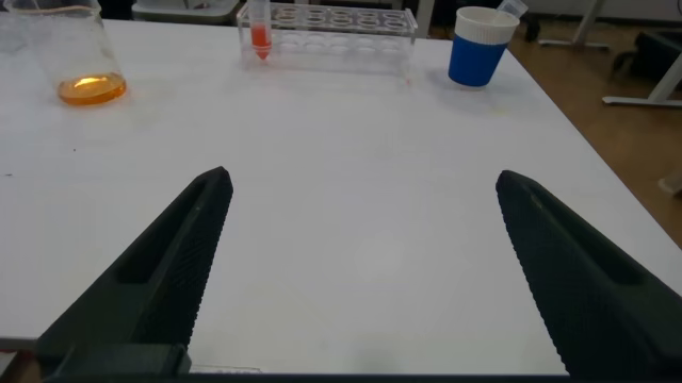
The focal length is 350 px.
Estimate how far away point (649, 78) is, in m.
2.28
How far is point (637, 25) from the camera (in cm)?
324.7
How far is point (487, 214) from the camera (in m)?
0.32
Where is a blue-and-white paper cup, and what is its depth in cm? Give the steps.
Position in the image: (486, 26)
Endpoints: (453, 43), (503, 51)
Size in the image = √((503 - 453)² + (51 - 43)²) = 51 px
True size ≈ 6.3 cm
Distance = focal length · true size / size in the image = 350 · 6.3 / 51 = 43.2 cm
